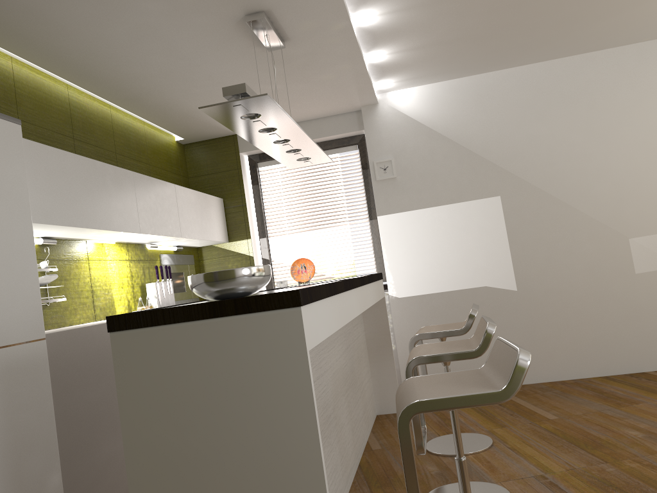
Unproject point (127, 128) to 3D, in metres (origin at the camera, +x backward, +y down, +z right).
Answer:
(-4.59, -0.95, -1.62)

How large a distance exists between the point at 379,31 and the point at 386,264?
6.84ft

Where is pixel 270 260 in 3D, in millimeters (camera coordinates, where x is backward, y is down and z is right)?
(-5649, 137, -576)

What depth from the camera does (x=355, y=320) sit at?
4.22 m

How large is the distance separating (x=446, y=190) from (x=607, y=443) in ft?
8.25

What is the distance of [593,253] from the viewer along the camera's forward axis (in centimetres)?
485

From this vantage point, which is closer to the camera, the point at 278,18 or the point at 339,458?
the point at 339,458

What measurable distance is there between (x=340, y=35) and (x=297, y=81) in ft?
2.56

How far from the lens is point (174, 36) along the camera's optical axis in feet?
10.9

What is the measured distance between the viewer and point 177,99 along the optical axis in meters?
4.36

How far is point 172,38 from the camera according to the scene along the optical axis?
3.33m

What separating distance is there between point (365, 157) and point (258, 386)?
3.98 meters

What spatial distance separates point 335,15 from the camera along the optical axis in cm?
333

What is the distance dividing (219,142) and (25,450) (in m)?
3.74

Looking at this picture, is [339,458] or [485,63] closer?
[339,458]

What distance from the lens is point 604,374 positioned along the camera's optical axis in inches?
189

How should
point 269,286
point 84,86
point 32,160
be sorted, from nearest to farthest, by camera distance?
1. point 32,160
2. point 84,86
3. point 269,286

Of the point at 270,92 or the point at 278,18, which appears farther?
the point at 270,92

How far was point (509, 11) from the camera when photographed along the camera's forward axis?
3826 millimetres

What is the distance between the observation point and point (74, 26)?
3027 mm

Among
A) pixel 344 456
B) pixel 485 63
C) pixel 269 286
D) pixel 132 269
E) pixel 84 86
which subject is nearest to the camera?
pixel 344 456

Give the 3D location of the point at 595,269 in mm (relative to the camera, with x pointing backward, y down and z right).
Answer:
(-4844, 199, 2275)

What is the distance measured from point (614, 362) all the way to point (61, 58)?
4.73 meters
